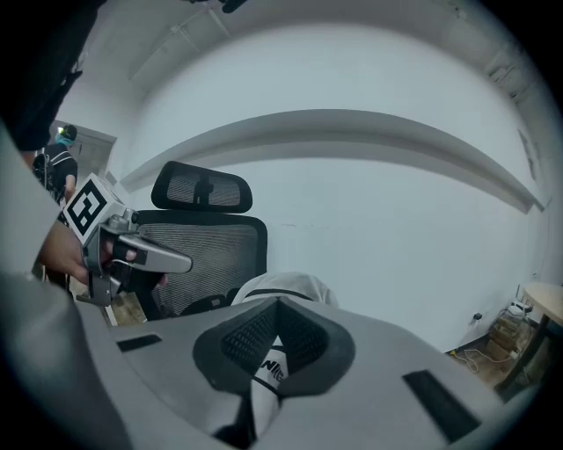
pixel (286, 269) depth from viewpoint	0.618 m
true distance pixel (252, 194) to pixel (312, 232)	0.355 m
direct distance pixel (286, 269)–pixel (242, 228)	0.283 m
